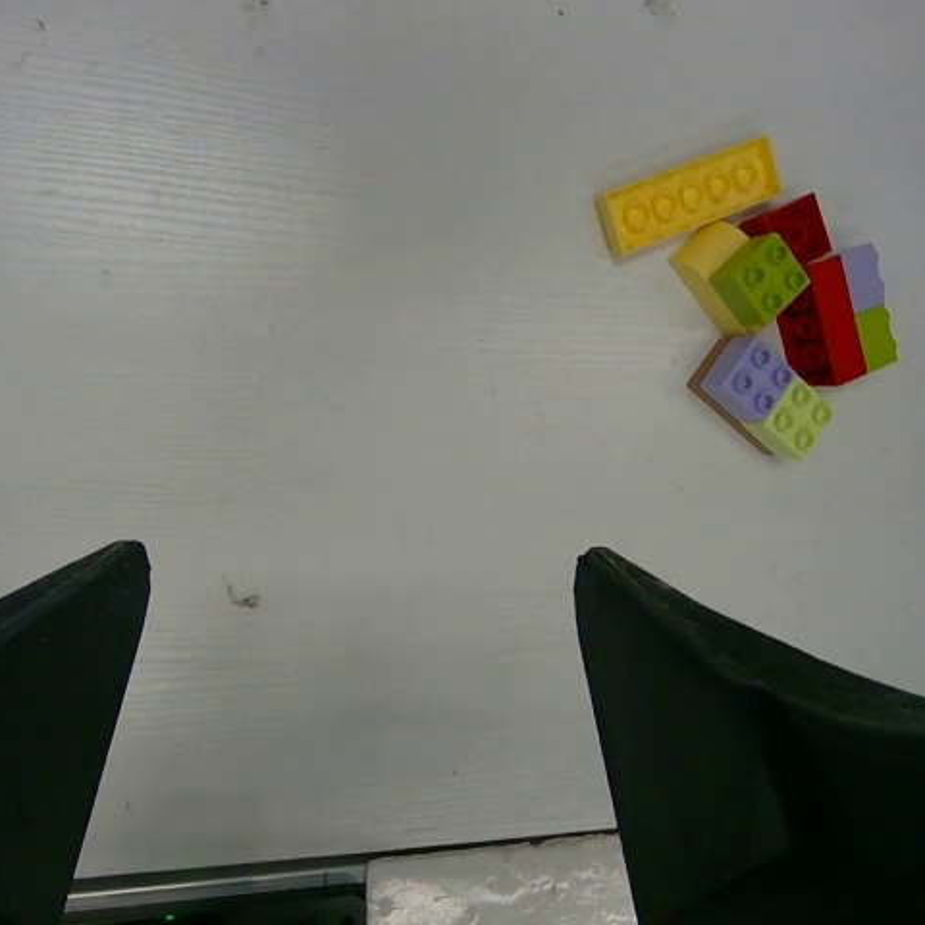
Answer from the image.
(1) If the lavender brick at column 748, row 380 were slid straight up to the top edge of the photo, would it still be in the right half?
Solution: yes
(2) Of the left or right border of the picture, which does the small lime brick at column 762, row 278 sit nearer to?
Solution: right
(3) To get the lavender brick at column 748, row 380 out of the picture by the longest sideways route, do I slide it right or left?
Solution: left
